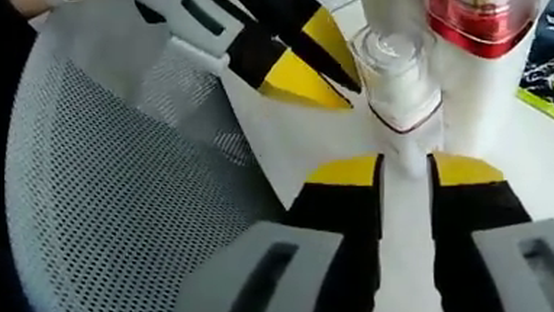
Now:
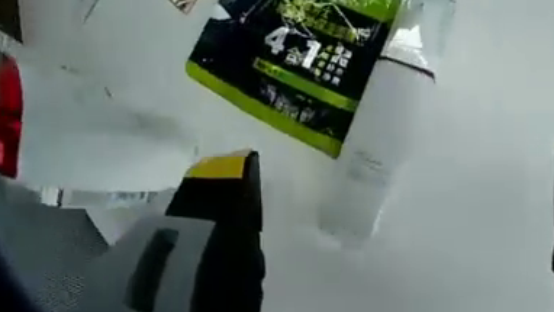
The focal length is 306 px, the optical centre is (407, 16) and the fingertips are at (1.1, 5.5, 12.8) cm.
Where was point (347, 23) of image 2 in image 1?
out of view
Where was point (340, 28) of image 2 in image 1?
out of view
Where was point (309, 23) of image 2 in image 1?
out of view
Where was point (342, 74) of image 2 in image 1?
out of view
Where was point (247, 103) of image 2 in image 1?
[551, 109]
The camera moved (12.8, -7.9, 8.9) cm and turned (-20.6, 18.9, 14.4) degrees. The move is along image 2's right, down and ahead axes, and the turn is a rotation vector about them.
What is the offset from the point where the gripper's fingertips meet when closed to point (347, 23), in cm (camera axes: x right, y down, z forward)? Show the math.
Match in image 1: out of view, so can't triangulate
Estimated depth ≈ 16.8 cm
Right of the camera = (x - centre x) * depth / focal length = (347 - 407) * 16.8 / 306 = -3.3 cm
Down from the camera = (y - centre y) * depth / focal length = (23 - 16) * 16.8 / 306 = 0.4 cm
Offset = (right, down, depth) - fingertips = (-3.3, 0.4, 16.8) - (1.1, 5.5, 12.8) = (-4.4, -5.1, 4.0) cm
Between the fingers? no
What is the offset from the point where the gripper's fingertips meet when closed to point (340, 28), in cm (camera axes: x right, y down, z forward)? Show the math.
Match in image 1: out of view, so can't triangulate
Estimated depth ≈ 16.6 cm
Right of the camera = (x - centre x) * depth / focal length = (340 - 407) * 16.6 / 306 = -3.6 cm
Down from the camera = (y - centre y) * depth / focal length = (28 - 16) * 16.6 / 306 = 0.7 cm
Offset = (right, down, depth) - fingertips = (-3.6, 0.7, 16.6) - (1.1, 5.5, 12.8) = (-4.7, -4.8, 3.8) cm
Between the fingers? no
